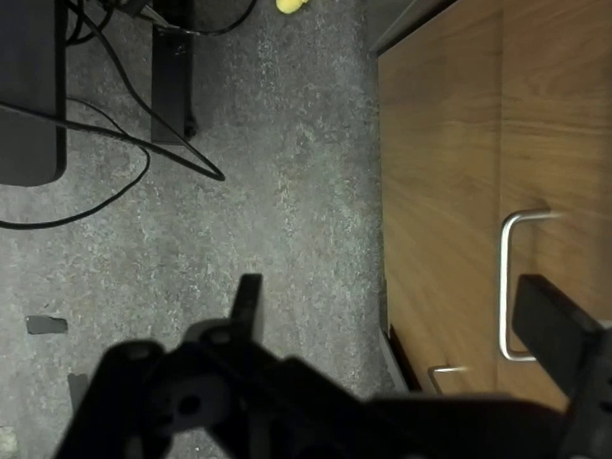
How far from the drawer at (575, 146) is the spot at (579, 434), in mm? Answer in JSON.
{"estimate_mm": 248}

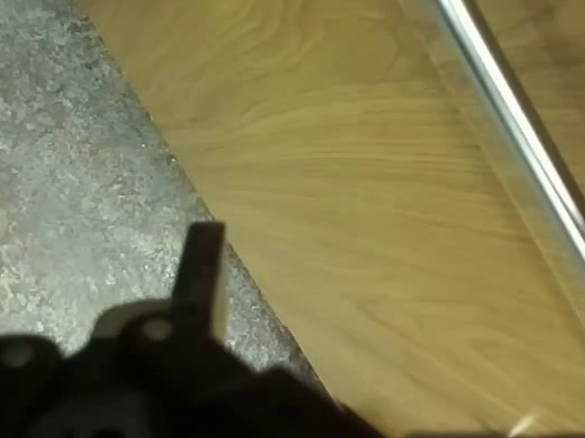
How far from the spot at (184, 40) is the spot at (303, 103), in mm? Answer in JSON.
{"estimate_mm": 139}

